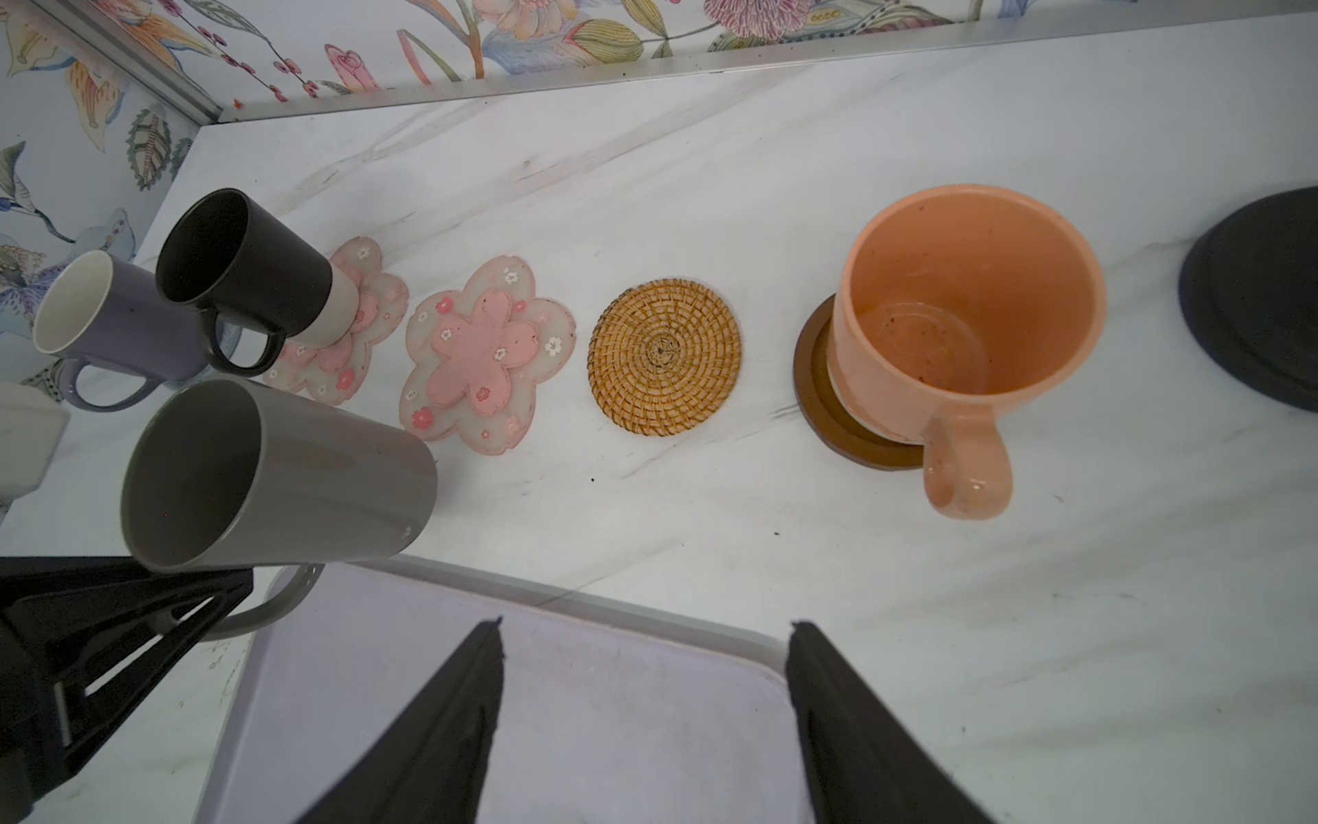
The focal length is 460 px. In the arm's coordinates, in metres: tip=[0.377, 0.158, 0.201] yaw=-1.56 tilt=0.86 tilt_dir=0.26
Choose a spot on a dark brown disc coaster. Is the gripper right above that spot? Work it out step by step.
Dark brown disc coaster: at (839, 430)
Where the gripper would land: (731, 610)
Gap right in the picture ≈ 0.067 m
Gap up in the picture ≈ 0.091 m
Picture right, in the arm's axes = (cos(yaw), sin(yaw)) = (cos(-1.56), sin(-1.56)) = (0.011, -1.000)
Picture up, in the arm's axes = (-sin(yaw), cos(yaw)) = (1.000, 0.011)
Move = gap right × picture right + gap up × picture up = 0.067 × (0.011, -1.000) + 0.091 × (1.000, 0.011) = (0.092, -0.066) m
New position = tip + move = (0.377, 0.158) + (0.092, -0.066) = (0.469, 0.092) m
Length of the move = √(0.092² + (-0.066)²) = 0.113 m
Lined up (within 0.02 m)? 0.113 ≥ 0.02, so no
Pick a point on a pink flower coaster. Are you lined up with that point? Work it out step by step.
Pink flower coaster: at (491, 338)
Where the gripper would land: (731, 610)
Gap right in the picture ≈ -0.175 m
Gap up in the picture ≈ 0.179 m
Picture right, in the arm's axes = (cos(yaw), sin(yaw)) = (cos(-1.56), sin(-1.56)) = (0.011, -1.000)
Picture up, in the arm's axes = (-sin(yaw), cos(yaw)) = (1.000, 0.011)
Move = gap right × picture right + gap up × picture up = -0.175 × (0.011, -1.000) + 0.179 × (1.000, 0.011) = (0.177, 0.177) m
New position = tip + move = (0.377, 0.158) + (0.177, 0.177) = (0.554, 0.335) m
Length of the move = √(0.177² + 0.177²) = 0.250 m
Lined up (within 0.02 m)? 0.250 ≥ 0.02, so no
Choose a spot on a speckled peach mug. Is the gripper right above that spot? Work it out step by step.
Speckled peach mug: at (972, 296)
Where the gripper would land: (731, 610)
Gap right in the picture ≈ 0.135 m
Gap up in the picture ≈ 0.144 m
Picture right, in the arm's axes = (cos(yaw), sin(yaw)) = (cos(-1.56), sin(-1.56)) = (0.011, -1.000)
Picture up, in the arm's axes = (-sin(yaw), cos(yaw)) = (1.000, 0.011)
Move = gap right × picture right + gap up × picture up = 0.135 × (0.011, -1.000) + 0.144 × (1.000, 0.011) = (0.145, -0.133) m
New position = tip + move = (0.377, 0.158) + (0.145, -0.133) = (0.522, 0.025) m
Length of the move = √(0.145² + (-0.133)²) = 0.197 m
Lined up (within 0.02 m)? 0.197 ≥ 0.02, so no
